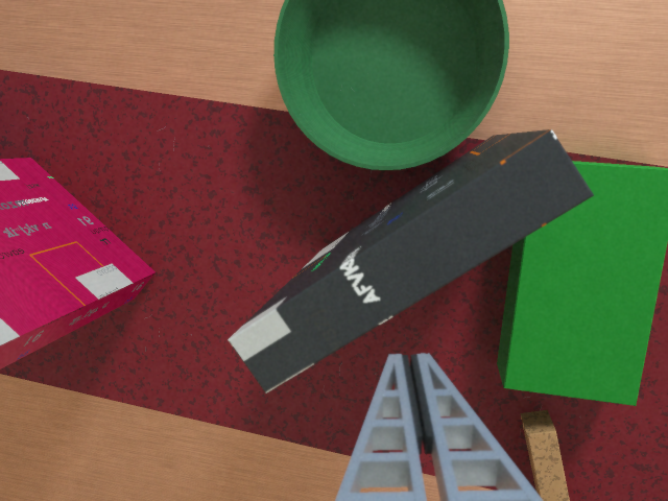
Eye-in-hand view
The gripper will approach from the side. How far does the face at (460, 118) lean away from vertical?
Roughly 21°

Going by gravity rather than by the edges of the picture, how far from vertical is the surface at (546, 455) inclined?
Roughly 90°

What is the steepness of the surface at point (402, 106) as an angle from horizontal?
Roughly 0°

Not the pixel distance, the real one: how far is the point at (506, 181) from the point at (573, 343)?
Roughly 20.4 centimetres

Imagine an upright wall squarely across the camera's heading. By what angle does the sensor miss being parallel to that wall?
Roughly 75°

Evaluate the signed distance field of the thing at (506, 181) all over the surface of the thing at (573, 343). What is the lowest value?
Roughly 0.6 centimetres

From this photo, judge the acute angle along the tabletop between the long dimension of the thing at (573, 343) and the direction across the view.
Roughly 86°

